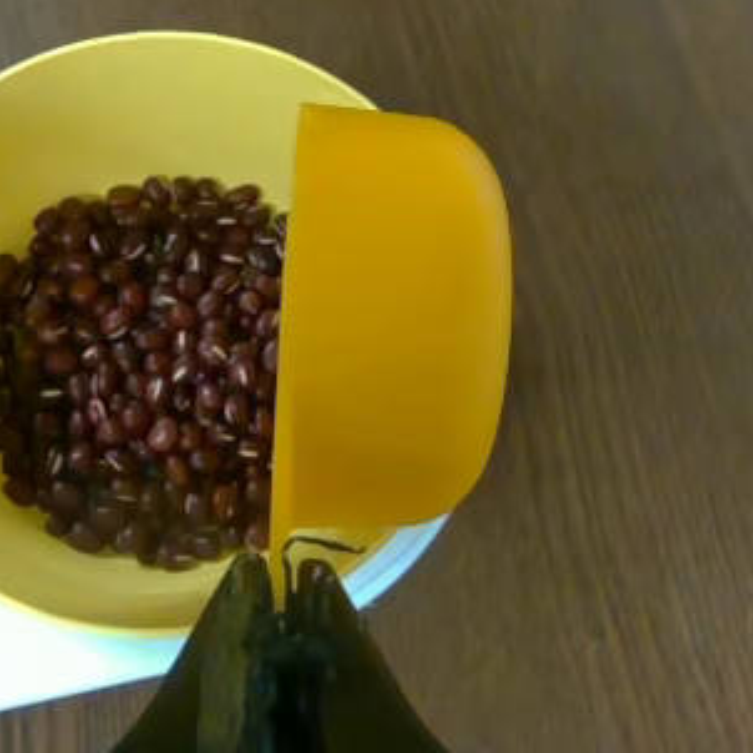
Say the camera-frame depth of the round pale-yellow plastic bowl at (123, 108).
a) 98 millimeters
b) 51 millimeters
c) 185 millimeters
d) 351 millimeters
c) 185 millimeters

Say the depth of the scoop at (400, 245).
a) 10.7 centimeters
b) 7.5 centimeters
a) 10.7 centimeters

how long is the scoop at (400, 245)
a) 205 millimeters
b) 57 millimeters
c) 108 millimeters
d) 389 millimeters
b) 57 millimeters

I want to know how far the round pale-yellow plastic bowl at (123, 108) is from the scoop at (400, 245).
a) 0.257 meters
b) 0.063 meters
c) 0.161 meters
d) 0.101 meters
d) 0.101 meters

